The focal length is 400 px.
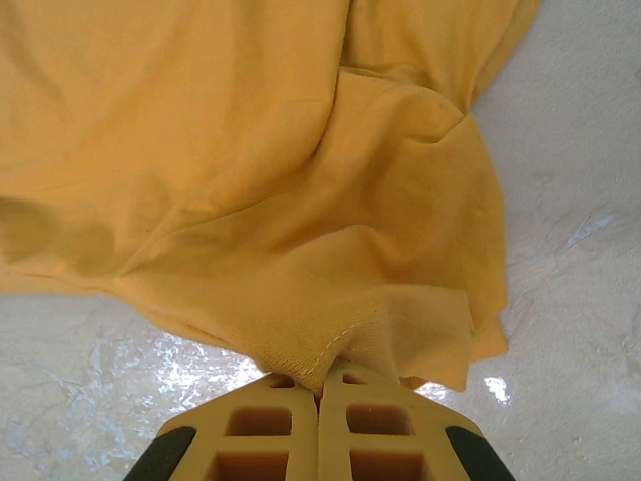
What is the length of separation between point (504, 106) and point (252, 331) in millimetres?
165

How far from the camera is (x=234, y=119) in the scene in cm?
19.9

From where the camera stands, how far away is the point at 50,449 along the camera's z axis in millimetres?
240

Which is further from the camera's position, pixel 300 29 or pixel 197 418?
pixel 300 29

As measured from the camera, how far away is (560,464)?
19.1 cm

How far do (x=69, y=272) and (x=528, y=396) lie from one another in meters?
0.243

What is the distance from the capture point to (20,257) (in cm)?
21.8

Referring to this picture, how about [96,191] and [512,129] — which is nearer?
[512,129]

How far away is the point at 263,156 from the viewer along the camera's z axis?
188mm

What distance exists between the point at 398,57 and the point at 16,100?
21.1cm

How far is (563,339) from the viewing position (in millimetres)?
188

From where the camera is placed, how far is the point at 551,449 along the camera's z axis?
0.192 m

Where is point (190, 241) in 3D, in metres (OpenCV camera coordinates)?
(-0.060, 0.000, 0.185)

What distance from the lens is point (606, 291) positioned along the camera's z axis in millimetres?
184

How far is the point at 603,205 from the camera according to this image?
0.182 meters

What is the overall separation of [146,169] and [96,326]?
9.7cm

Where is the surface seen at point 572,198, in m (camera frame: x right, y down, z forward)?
(0.117, -0.019, 0.184)

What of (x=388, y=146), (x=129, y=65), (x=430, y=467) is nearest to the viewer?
(x=430, y=467)

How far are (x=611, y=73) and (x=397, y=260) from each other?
12.8 centimetres

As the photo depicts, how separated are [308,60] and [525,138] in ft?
0.356

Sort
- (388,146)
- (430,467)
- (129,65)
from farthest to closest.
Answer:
(129,65) > (388,146) > (430,467)

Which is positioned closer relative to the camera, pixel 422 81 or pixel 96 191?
pixel 422 81

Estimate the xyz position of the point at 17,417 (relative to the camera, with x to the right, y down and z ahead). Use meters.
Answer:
(-0.185, 0.108, 0.242)
